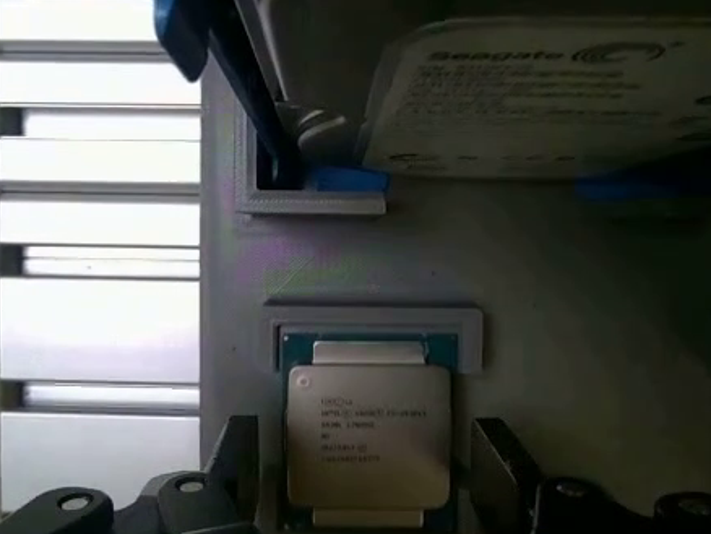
Input: the depth at the cpu at pixel (x=369, y=442)? Use centimetres. Answer in a sentence.
Output: The depth of the cpu at pixel (x=369, y=442) is 16.2 cm.
Input: Where along the depth axis is the grey holder at pixel (x=468, y=340), counting from the camera? Use centimetres. Answer in a sentence.
Output: The camera sees the grey holder at pixel (x=468, y=340) at a depth of 16.5 cm.
Input: Camera-to-spot at (x=395, y=487) range? Use centimetres. Answer in a sentence.
Output: The spot at (x=395, y=487) lies at roughly 16.3 cm from the camera.
Input: Depth of the spot at (x=5, y=271) from the viewer? Use centimetres. Answer in a sentence.
Output: Seen from the camera, the spot at (x=5, y=271) lies at a depth of 17.8 cm.
